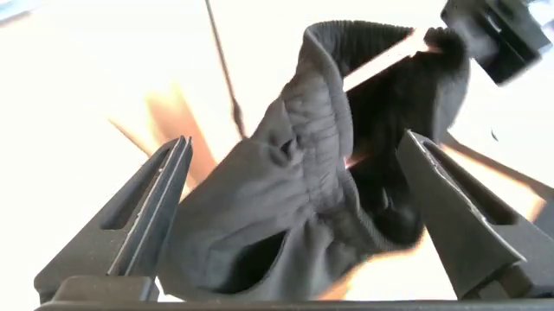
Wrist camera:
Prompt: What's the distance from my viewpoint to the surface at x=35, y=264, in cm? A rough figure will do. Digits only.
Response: 45

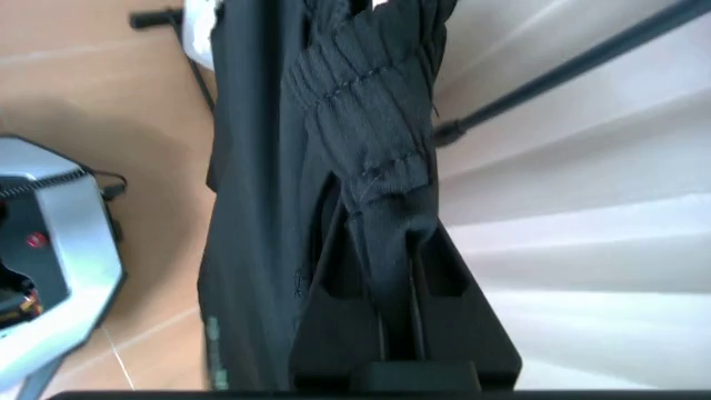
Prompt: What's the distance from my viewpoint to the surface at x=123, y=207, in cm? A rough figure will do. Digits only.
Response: 101

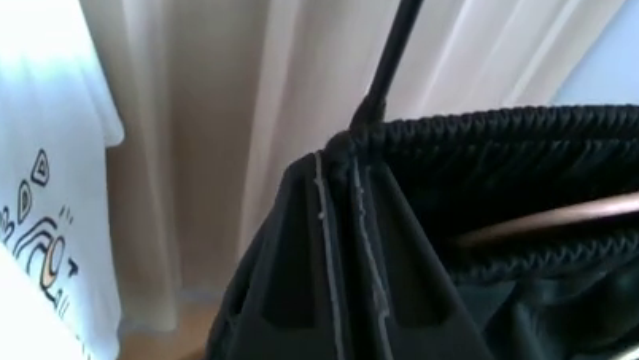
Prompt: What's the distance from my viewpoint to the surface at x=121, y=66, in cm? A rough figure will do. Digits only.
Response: 60

